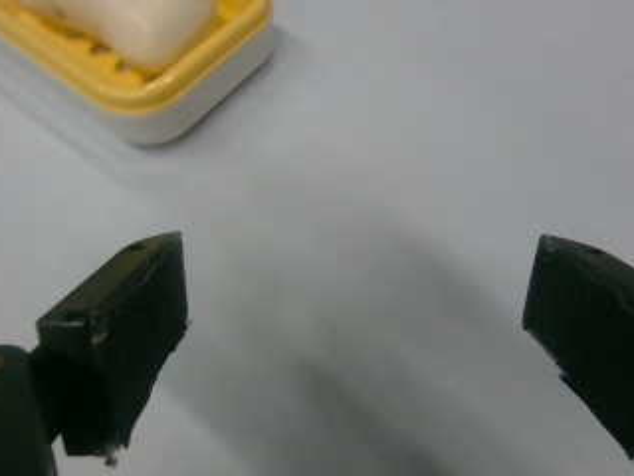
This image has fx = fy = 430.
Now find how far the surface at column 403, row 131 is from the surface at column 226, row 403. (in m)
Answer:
Straight line: 0.144 meters.
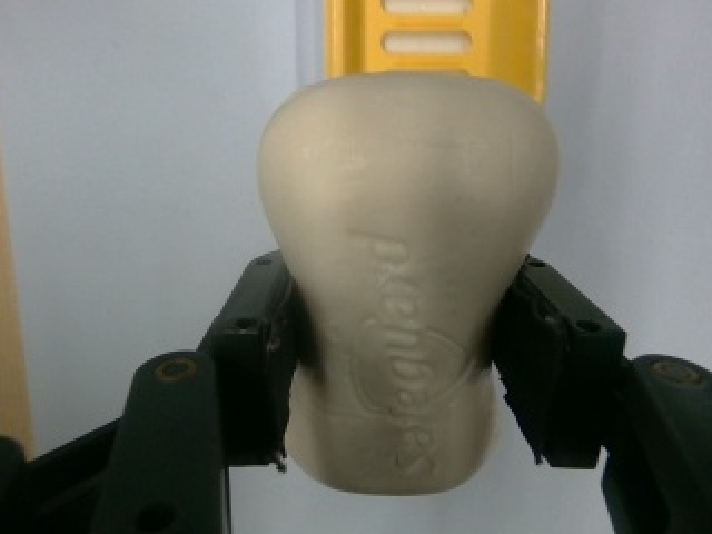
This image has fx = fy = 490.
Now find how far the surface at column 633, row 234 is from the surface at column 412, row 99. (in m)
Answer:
Straight line: 0.232 meters.
